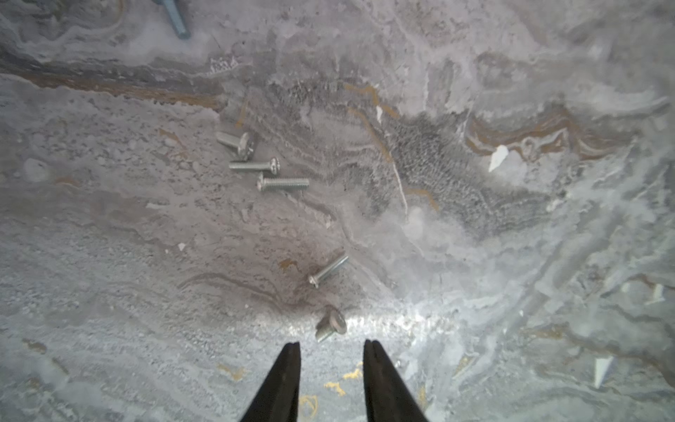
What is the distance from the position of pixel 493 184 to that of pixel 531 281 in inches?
2.11

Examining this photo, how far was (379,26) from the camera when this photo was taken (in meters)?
0.104

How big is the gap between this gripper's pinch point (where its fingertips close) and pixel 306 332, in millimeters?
30

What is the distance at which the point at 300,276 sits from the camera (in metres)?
0.118

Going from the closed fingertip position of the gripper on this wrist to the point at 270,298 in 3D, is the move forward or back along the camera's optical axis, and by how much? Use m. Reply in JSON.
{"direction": "forward", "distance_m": 0.023}

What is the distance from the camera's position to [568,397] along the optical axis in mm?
135

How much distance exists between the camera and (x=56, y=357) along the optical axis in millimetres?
118

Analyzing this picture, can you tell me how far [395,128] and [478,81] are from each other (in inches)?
1.68

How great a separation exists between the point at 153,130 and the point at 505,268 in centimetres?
18.1

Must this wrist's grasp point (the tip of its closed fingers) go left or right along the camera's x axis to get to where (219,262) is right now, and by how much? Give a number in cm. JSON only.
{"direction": "left", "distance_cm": 5.4}

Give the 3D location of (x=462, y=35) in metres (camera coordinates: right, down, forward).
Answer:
(0.059, -0.076, 0.106)

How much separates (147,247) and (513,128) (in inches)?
7.17

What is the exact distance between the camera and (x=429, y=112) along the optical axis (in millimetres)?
110

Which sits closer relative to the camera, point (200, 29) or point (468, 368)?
point (200, 29)

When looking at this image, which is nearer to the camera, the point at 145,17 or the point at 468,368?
the point at 145,17

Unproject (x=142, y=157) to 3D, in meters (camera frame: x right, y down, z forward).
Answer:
(-0.086, -0.025, 0.107)

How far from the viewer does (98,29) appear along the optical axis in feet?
0.326

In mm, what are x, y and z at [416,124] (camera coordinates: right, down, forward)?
(40, -40, 110)

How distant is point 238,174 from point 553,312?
17.6 cm

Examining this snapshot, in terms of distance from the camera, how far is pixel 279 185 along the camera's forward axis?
109 mm

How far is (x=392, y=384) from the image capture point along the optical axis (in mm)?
69

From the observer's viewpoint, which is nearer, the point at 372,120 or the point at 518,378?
the point at 372,120

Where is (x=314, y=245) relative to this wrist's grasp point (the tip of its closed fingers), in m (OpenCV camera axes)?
(-0.009, -0.037, 0.021)

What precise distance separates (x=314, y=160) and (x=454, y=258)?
0.274ft

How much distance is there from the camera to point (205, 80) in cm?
10.4
